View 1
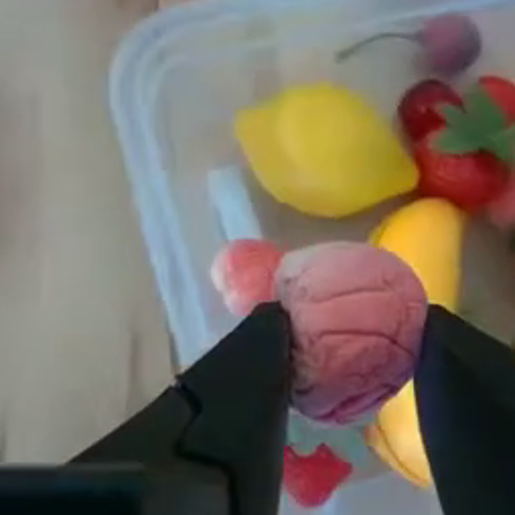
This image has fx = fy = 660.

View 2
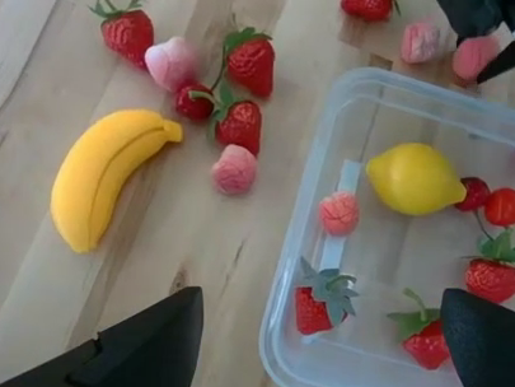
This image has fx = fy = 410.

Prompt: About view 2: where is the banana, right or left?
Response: Left

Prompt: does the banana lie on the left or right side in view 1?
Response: Right

